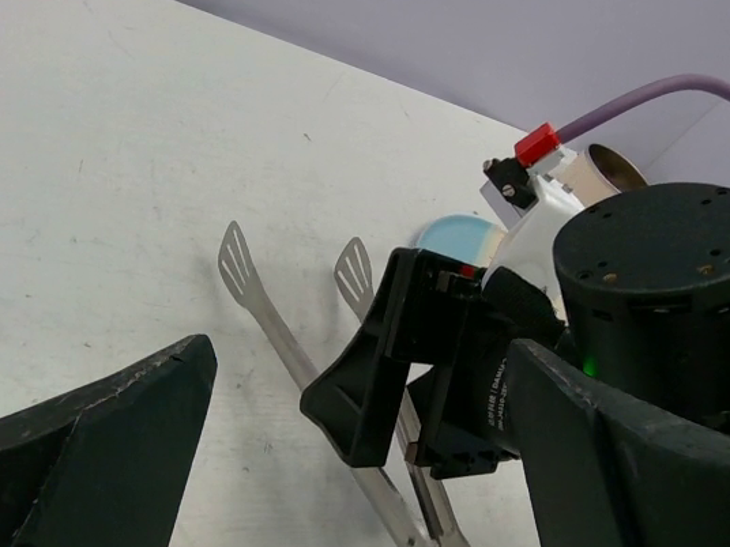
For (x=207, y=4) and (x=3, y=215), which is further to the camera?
(x=207, y=4)

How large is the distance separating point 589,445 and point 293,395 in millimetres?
297

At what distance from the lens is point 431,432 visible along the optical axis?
230 millimetres

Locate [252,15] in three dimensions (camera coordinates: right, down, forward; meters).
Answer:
(-0.130, -0.300, 0.631)

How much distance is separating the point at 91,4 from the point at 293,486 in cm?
48.8

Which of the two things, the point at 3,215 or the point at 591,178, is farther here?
the point at 591,178

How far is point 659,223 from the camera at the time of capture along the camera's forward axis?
0.15 m

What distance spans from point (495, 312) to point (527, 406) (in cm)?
10.1

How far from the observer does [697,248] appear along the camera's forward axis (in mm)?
134

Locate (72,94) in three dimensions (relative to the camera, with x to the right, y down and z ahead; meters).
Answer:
(-0.238, -0.146, 0.443)

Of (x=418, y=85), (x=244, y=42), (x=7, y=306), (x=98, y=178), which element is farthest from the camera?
(x=418, y=85)

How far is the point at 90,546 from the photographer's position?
0.09 m

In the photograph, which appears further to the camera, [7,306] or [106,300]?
[106,300]

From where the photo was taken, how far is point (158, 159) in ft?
1.45

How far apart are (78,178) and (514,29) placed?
21.82 inches

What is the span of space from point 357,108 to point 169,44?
209 mm

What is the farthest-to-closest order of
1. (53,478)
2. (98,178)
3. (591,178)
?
1. (591,178)
2. (98,178)
3. (53,478)

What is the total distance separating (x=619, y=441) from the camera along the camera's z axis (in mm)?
79

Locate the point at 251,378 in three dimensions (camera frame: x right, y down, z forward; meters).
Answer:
(-0.077, 0.071, 0.361)

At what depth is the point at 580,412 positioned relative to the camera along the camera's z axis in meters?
0.09

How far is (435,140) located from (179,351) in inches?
22.83

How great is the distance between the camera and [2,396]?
0.29 metres

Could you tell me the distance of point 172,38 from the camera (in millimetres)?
548
